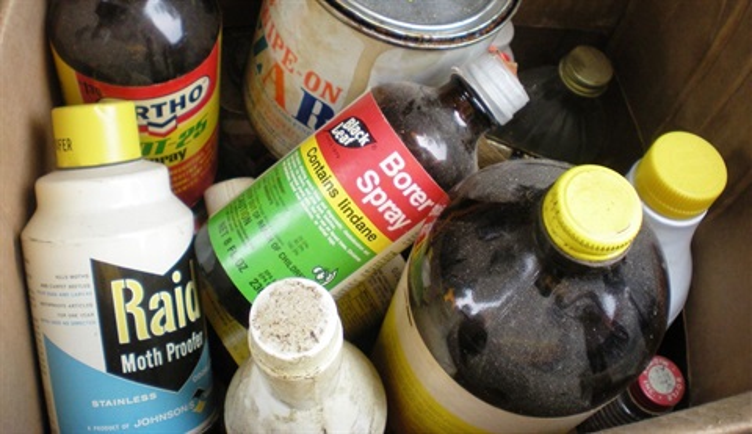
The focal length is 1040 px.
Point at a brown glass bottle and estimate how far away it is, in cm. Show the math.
Position in the image: (409, 126)
Edge pixels: (209, 285), (509, 72)
Size in pixels = sqrt((509 - 209)^2 + (285 - 72)^2) = 368 px
True size: about 16.3 cm
Depth = focal length * true size / size in pixels = 1040 * 16.3 / 368 = 46.1 cm
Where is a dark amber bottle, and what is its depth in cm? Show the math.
Position in the image: (356, 185)
Edge pixels: (212, 289), (513, 75)
Size in pixels = sqrt((513 - 212)^2 + (289 - 75)^2) = 369 px
True size: about 16.2 cm
Depth = focal length * true size / size in pixels = 1040 * 16.2 / 369 = 45.7 cm
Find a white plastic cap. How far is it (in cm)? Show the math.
Position in the image: (295, 329)
Edge pixels: (292, 378), (296, 278)
Size in pixels = sqrt((296 - 292)^2 + (378 - 278)^2) = 100 px
True size: about 3.5 cm
Depth = focal length * true size / size in pixels = 1040 * 3.5 / 100 = 36.4 cm
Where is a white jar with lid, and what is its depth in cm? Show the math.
Position in the image: (677, 201)
Edge pixels: (669, 325), (680, 132)
Size in pixels = sqrt((680 - 669)^2 + (325 - 132)^2) = 193 px
True size: about 8.3 cm
Depth = focal length * true size / size in pixels = 1040 * 8.3 / 193 = 44.7 cm
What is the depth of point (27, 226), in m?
0.445
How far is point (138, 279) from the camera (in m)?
0.441
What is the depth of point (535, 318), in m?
0.398
